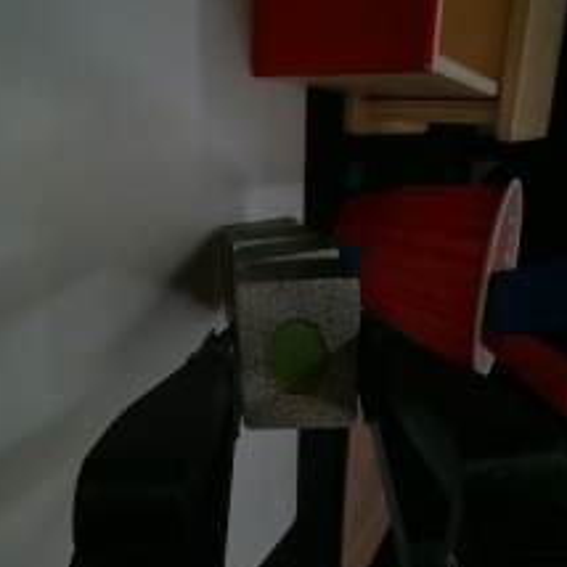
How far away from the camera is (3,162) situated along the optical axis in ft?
0.424

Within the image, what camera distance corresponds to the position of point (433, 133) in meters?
0.449

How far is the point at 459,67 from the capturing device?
0.579 feet

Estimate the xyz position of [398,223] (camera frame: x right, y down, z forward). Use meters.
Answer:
(0.076, -0.029, 0.275)

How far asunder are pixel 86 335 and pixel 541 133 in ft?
1.096

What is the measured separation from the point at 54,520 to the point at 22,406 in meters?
0.041

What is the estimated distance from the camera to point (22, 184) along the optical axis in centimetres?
13.4

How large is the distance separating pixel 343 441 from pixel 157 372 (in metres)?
0.226

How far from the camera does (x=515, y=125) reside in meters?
0.234

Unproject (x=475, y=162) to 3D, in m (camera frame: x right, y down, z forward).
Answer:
(0.239, -0.112, 0.517)

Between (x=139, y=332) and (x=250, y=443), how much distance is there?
0.110 meters

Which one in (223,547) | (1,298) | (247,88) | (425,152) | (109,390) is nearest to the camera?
(223,547)

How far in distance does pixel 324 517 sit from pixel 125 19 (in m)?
0.331

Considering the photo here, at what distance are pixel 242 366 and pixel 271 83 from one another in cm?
14.3

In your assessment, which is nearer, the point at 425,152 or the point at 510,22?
the point at 510,22

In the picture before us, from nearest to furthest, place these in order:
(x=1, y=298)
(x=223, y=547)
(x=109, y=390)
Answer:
(x=223, y=547) → (x=1, y=298) → (x=109, y=390)

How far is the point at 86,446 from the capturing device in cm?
16.7

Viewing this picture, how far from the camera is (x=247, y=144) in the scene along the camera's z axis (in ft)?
0.717

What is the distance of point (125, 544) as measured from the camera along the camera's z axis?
69 mm

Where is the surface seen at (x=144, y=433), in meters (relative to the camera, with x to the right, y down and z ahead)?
(-0.027, 0.022, 0.079)

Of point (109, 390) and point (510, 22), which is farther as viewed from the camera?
point (510, 22)

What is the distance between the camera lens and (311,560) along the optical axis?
362 millimetres

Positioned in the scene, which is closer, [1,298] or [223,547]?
[223,547]
